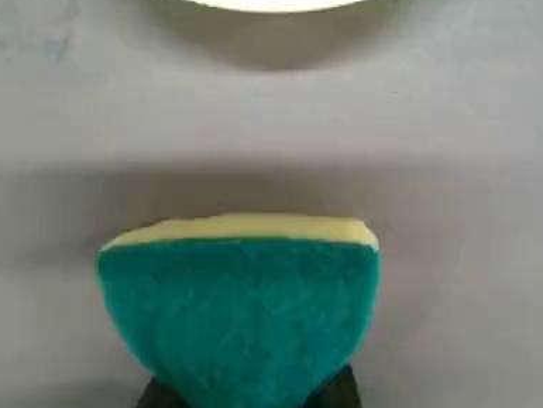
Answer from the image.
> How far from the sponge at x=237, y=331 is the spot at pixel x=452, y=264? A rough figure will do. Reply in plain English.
About 0.07 m.
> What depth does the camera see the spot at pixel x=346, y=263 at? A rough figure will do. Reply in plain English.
It's 0.12 m away.
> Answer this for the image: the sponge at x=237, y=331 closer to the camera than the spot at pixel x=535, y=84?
Yes.
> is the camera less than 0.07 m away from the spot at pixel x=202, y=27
No.
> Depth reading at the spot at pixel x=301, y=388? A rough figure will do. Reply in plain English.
That's 0.12 m.
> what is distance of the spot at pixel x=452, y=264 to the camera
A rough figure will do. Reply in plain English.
Its depth is about 0.16 m.
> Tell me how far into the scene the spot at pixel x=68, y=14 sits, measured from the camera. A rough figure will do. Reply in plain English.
Close to 0.15 m.
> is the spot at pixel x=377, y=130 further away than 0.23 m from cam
No.
